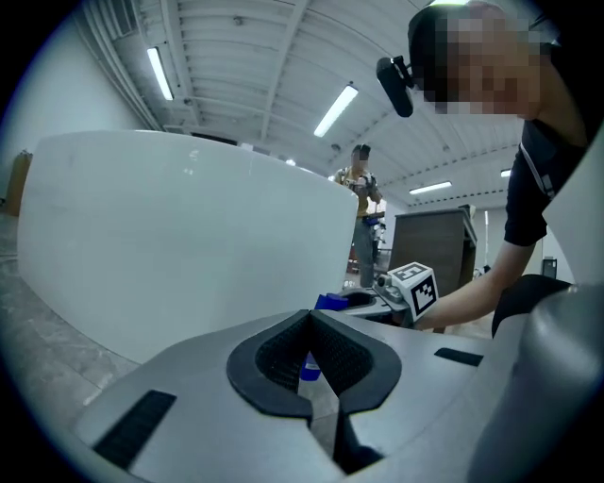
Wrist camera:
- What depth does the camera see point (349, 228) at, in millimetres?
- Approximately 378 mm.
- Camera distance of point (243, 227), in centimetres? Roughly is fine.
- Approximately 28 cm.
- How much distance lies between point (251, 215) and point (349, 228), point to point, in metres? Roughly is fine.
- Approximately 0.25 m.
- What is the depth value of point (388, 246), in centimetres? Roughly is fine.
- Approximately 562 cm.
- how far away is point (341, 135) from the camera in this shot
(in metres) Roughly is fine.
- Approximately 2.61 m.
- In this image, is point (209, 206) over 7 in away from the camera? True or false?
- True.
